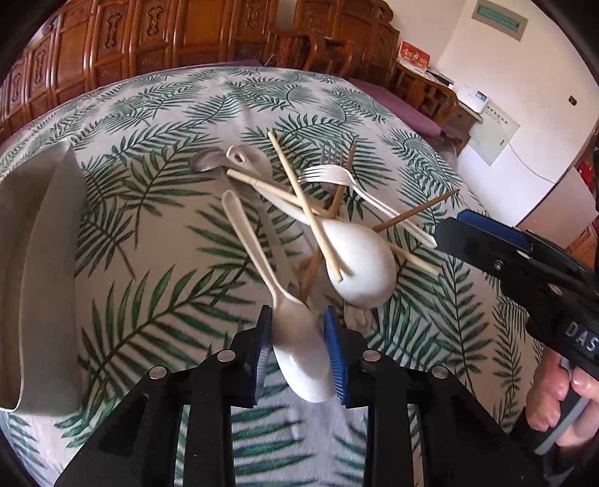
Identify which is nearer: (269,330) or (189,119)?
(269,330)

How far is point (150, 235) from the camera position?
0.138m

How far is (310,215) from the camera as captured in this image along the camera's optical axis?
15.6cm

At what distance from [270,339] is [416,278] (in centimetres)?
13.1

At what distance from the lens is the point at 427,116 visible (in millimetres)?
951

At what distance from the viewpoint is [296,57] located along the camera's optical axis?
1.917 feet

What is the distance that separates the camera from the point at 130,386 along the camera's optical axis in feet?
0.282

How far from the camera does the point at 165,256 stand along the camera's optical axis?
13.3 centimetres

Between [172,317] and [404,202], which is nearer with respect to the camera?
[172,317]

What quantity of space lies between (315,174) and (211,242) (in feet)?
0.340

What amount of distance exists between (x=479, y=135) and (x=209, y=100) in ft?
5.766

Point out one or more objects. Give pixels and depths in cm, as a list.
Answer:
- leaf-print cloth (157, 210): 15.0 cm
- small white spoon (299, 337): 11.3 cm

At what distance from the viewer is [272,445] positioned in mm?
90

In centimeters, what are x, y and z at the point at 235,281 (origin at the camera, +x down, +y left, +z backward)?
(1.6, 3.9, -13.7)

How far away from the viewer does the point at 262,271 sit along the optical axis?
140 millimetres

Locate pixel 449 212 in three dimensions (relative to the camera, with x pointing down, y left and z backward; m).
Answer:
(-0.055, -0.194, -0.249)
